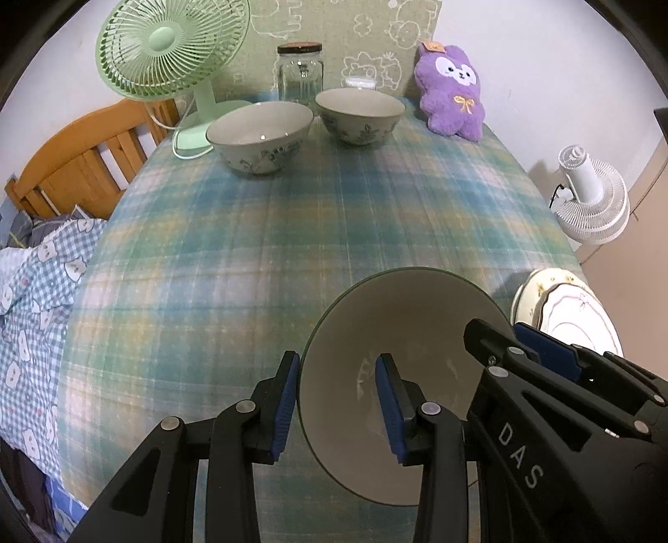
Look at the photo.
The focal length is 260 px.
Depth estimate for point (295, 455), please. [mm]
Looks like 157 mm.
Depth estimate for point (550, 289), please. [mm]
Looks like 183 mm.
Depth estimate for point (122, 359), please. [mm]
Looks like 175 mm.
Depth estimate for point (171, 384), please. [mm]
Looks like 172 mm.
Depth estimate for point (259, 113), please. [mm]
Looks like 268 mm.
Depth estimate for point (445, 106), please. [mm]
Looks like 336 mm.
